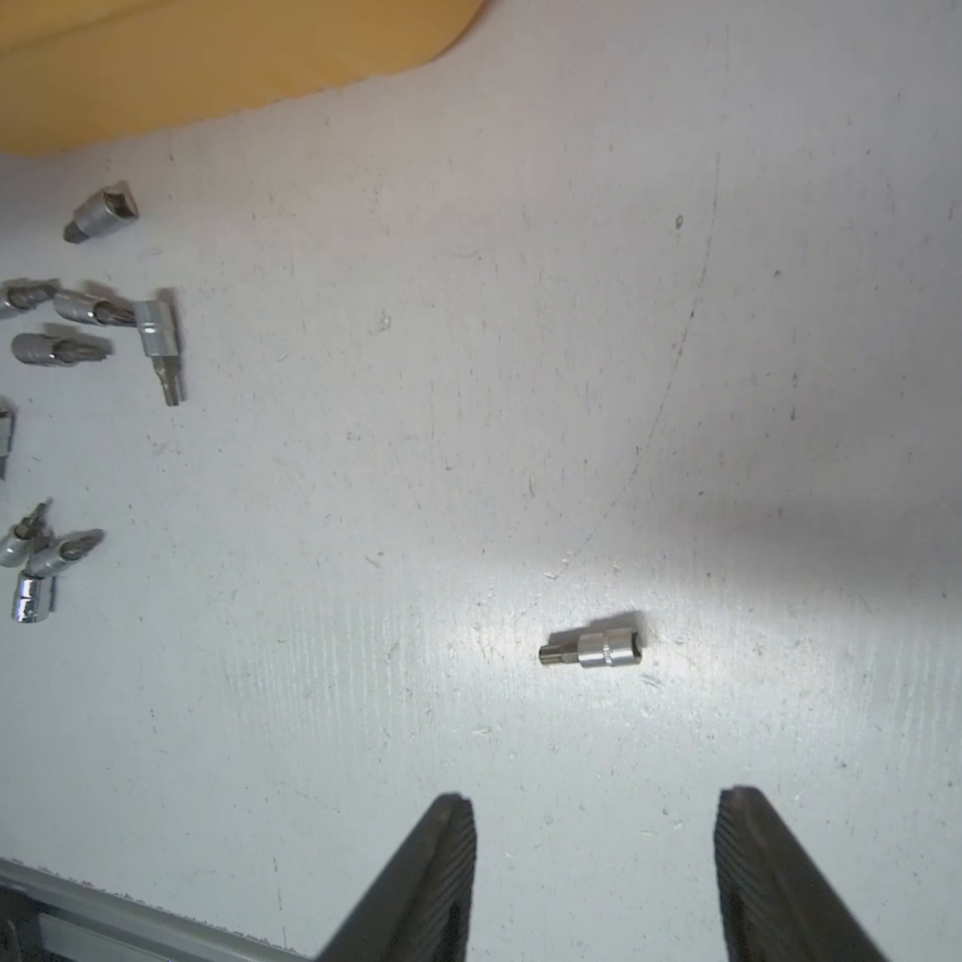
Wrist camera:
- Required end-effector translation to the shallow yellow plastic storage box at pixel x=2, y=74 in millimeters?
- In the end effector's own frame, reaching the shallow yellow plastic storage box takes a move of 146 millimetres to the left, 117 millimetres up and 107 millimetres forward.
